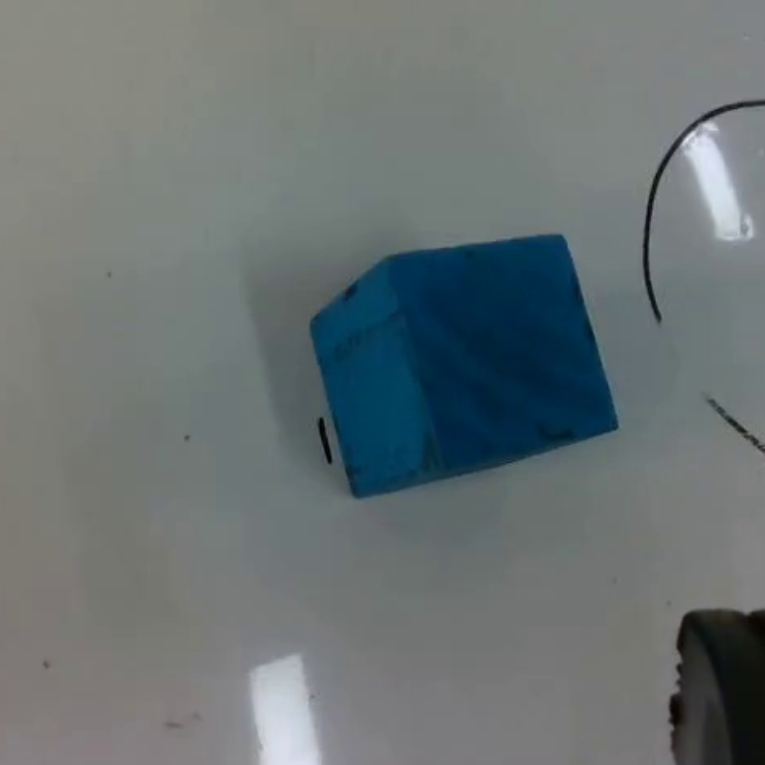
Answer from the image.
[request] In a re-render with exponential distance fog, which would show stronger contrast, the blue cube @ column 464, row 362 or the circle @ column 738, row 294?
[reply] the blue cube
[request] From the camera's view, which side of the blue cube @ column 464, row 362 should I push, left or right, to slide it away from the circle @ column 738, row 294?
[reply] right
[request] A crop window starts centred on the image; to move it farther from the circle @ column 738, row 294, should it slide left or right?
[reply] left
